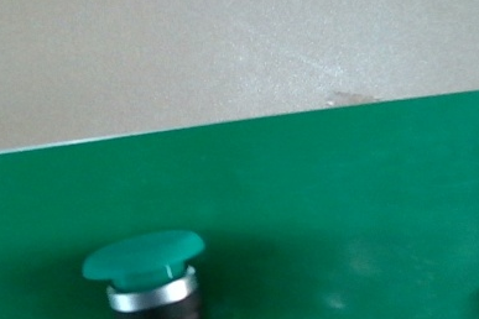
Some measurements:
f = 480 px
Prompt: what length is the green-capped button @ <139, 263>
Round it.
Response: 4 centimeters

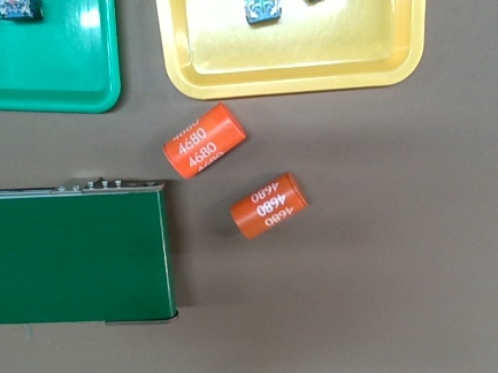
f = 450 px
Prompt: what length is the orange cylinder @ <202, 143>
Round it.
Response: 9 centimeters

